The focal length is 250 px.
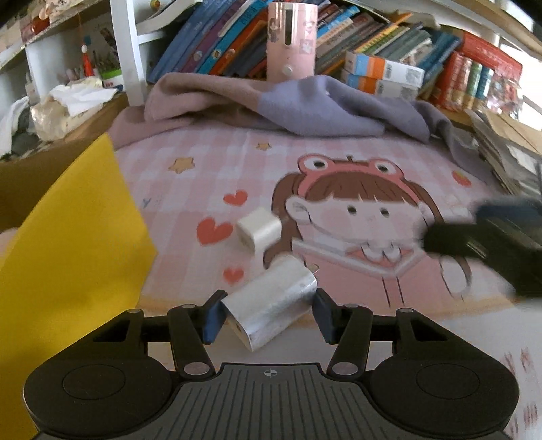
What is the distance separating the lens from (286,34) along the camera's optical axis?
11.80 inches

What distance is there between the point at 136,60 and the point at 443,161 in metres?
0.57

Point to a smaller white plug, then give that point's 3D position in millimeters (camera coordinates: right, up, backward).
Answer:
(259,230), at (-10, 2, -194)

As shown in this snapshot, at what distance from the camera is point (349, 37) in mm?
353

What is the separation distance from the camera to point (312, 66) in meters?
0.36

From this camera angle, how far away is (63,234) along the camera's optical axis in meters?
0.10

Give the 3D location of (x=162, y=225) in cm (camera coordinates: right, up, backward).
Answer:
(-10.7, 0.8, -22.9)

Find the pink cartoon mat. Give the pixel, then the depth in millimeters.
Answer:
(339,162), 301 millimeters

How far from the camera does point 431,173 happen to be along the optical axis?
301mm

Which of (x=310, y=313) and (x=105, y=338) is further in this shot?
(x=310, y=313)

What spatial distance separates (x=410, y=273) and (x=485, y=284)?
98 millimetres

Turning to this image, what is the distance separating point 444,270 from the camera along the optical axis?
0.646 ft

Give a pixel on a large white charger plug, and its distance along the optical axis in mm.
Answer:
(271,301), 124 mm

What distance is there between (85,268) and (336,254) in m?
0.19

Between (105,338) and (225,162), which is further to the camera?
(225,162)

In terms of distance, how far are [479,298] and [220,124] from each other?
0.41 m

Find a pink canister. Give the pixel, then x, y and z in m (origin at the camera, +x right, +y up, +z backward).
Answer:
(291, 41), at (0.030, 0.298, -0.307)

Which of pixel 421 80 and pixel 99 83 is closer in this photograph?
pixel 99 83

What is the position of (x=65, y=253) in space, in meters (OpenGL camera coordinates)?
(-0.107, -0.010, -0.098)

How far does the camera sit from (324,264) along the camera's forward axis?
20.4cm

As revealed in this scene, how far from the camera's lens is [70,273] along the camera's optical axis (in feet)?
0.34

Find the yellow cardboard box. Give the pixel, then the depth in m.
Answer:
(68, 244), 0.100 m
